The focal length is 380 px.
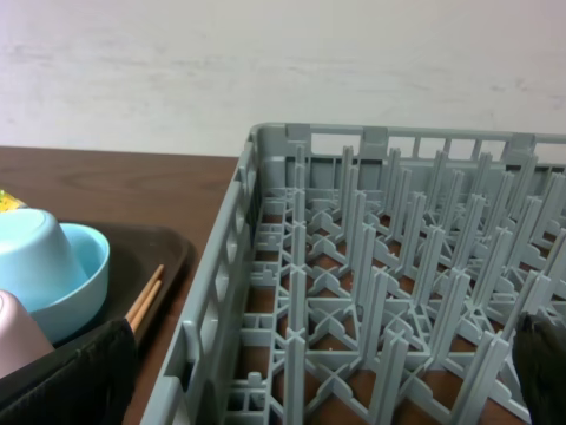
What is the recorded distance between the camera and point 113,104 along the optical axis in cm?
59.6

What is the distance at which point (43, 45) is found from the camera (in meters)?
0.562

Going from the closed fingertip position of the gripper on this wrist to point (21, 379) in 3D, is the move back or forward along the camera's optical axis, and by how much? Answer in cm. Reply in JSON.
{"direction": "back", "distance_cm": 2.3}

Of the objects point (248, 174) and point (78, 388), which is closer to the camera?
point (78, 388)

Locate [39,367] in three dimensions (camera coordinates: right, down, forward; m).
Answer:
(-0.046, 0.029, 0.076)

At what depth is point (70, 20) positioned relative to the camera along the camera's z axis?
21.27 inches

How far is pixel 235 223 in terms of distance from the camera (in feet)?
0.986

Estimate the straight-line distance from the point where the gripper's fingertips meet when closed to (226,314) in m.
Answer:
0.173

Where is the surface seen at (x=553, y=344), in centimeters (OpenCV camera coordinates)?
(5.4, 2.6, 7.2)

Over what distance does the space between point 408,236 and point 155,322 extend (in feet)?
0.773

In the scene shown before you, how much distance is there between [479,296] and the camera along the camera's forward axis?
312 mm

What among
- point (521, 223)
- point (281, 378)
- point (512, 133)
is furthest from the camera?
point (512, 133)

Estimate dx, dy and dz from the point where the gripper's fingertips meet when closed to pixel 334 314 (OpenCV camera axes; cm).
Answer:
(3.4, 4.7, 21.1)

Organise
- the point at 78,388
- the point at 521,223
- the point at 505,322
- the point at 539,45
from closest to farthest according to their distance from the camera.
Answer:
the point at 78,388 < the point at 505,322 < the point at 521,223 < the point at 539,45

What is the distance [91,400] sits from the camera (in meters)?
0.082

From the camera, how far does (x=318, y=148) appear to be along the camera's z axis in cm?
50.6

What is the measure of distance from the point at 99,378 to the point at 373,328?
217 millimetres

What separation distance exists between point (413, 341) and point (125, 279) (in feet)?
0.866

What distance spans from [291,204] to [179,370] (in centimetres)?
29.6

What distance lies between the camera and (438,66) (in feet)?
1.718

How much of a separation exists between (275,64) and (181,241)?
28.7 cm

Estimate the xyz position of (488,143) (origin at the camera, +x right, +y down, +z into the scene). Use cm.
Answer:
(26.6, -8.9, 47.2)

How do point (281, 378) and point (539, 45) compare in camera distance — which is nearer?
point (281, 378)

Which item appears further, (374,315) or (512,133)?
(512,133)

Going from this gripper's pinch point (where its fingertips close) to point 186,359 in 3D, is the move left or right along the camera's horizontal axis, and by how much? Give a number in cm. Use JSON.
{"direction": "left", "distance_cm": 5.6}

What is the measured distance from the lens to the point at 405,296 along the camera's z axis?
33.0 centimetres

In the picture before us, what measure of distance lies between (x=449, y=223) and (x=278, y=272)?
0.632ft
